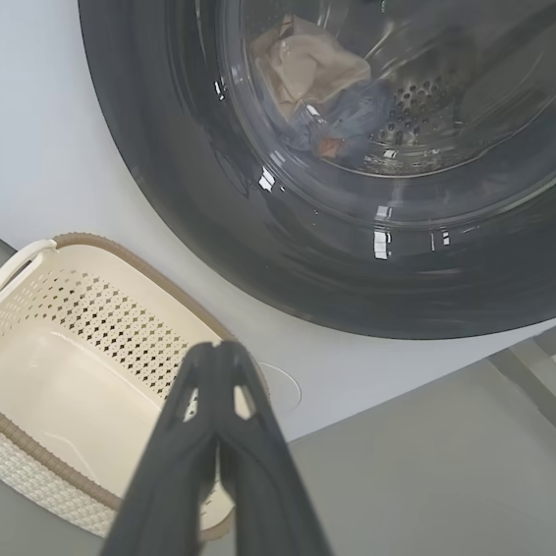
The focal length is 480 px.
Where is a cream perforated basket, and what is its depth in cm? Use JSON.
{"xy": [83, 326], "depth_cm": 53.9}
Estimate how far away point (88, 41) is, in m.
0.339
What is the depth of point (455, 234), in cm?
38.1
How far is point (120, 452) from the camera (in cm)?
50.6
